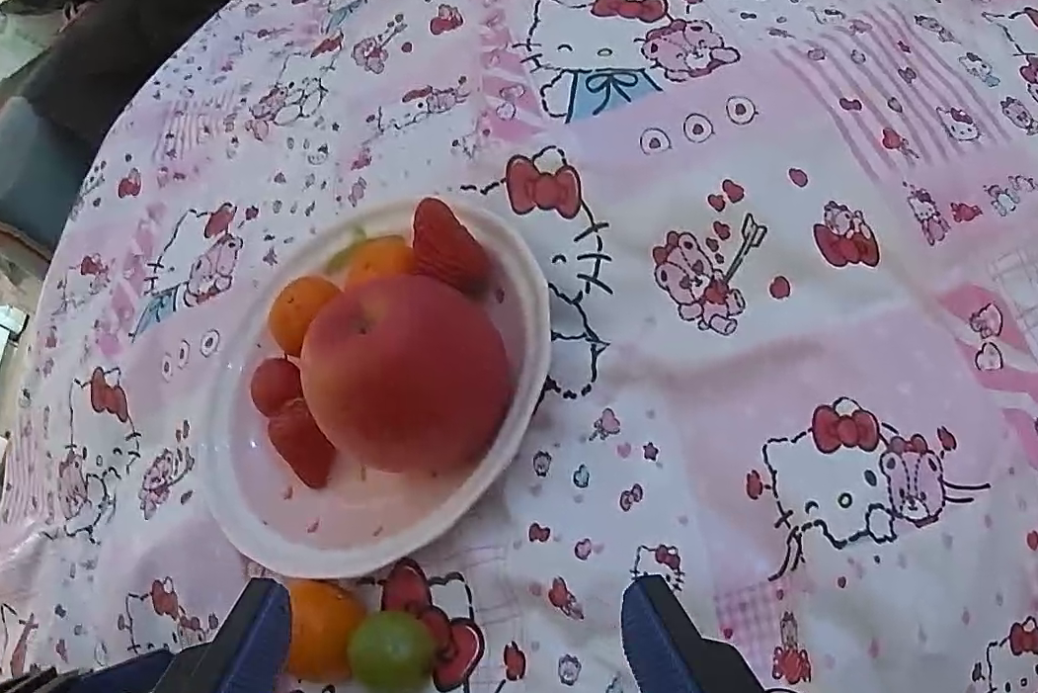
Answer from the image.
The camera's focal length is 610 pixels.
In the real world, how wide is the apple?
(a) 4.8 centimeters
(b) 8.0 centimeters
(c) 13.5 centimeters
(b)
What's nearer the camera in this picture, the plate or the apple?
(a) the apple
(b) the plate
(a)
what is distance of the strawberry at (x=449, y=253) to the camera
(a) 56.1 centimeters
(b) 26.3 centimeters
(b)
